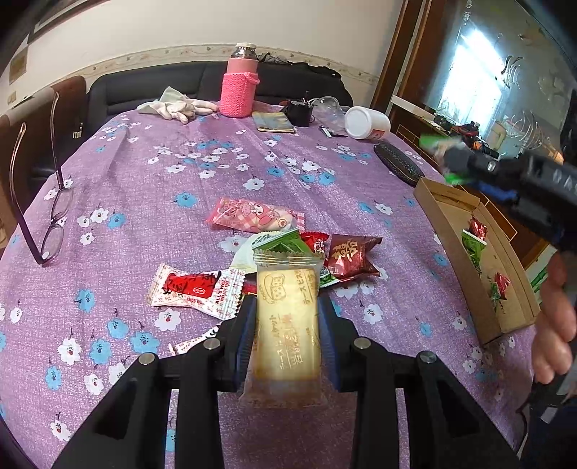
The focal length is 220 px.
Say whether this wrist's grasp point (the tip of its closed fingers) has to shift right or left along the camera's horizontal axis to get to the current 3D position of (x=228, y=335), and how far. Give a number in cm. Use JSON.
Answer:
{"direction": "left", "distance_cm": 2.4}

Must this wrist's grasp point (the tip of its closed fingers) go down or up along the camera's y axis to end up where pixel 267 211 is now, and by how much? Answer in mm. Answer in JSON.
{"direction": "up", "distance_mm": 65}

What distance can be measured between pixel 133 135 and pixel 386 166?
0.53 meters

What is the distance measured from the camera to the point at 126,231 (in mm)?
182

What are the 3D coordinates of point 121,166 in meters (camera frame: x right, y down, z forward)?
(-0.243, -0.112, 0.245)

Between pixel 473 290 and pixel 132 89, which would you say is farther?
pixel 132 89

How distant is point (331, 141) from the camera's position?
0.45m

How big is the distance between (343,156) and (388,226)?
202 millimetres

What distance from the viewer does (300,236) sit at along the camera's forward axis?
208mm

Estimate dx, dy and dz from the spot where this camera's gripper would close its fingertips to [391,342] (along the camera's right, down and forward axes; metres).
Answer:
(0.091, 0.052, 0.033)

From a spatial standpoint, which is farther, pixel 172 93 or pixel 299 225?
pixel 172 93

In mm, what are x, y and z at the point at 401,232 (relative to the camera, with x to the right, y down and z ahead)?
(156, -14, 273)

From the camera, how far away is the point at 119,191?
0.703 feet

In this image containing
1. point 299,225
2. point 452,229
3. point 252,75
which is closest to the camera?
point 299,225

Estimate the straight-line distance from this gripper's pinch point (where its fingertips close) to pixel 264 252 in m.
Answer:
0.03

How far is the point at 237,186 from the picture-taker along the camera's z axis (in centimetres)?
26.1

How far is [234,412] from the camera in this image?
0.360 ft

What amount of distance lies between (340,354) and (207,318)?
0.11 m

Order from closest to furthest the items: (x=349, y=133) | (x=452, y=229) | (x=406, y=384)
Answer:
(x=406, y=384) → (x=452, y=229) → (x=349, y=133)

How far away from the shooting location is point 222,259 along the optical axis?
0.19 metres

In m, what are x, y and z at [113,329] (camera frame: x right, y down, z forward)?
(-0.132, 0.066, 0.121)

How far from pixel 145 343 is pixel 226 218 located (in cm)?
13.4

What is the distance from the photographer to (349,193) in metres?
0.30

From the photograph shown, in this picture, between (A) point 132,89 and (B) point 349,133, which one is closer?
(B) point 349,133

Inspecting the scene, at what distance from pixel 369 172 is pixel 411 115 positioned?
3.720ft

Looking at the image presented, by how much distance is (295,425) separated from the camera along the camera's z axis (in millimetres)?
110

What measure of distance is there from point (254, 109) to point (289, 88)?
0.99 metres
